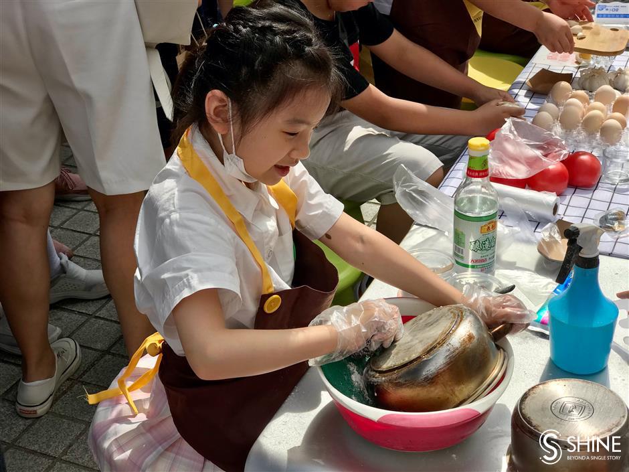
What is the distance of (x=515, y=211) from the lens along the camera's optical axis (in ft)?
5.27

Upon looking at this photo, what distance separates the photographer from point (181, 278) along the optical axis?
1.08m

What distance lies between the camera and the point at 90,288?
2.78m

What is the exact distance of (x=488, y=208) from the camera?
1416 mm

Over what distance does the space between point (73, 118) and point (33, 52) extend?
0.69 feet

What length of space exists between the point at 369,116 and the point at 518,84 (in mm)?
573

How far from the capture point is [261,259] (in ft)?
4.04

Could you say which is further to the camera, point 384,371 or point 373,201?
point 373,201

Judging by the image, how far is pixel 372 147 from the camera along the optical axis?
2268mm

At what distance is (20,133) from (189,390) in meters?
1.18

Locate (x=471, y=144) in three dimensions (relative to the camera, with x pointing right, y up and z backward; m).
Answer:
(0.31, 0.18, -1.33)

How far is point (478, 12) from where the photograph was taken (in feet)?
8.55

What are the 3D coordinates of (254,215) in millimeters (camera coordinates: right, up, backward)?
(-116, 39, -1308)

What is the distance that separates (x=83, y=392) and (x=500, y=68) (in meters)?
2.28

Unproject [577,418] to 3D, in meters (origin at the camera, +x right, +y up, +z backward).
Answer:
(0.35, -0.24, -0.90)

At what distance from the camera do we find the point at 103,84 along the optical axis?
190cm

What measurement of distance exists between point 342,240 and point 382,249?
0.10 metres

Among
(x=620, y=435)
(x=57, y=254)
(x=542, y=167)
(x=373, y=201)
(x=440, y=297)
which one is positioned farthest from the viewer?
(x=373, y=201)

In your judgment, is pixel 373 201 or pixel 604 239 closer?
pixel 604 239

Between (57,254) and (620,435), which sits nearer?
(620,435)

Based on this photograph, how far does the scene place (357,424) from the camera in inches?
39.4

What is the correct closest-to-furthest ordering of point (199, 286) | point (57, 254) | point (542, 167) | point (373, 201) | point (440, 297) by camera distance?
point (199, 286)
point (440, 297)
point (542, 167)
point (57, 254)
point (373, 201)

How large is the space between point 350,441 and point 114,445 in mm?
469
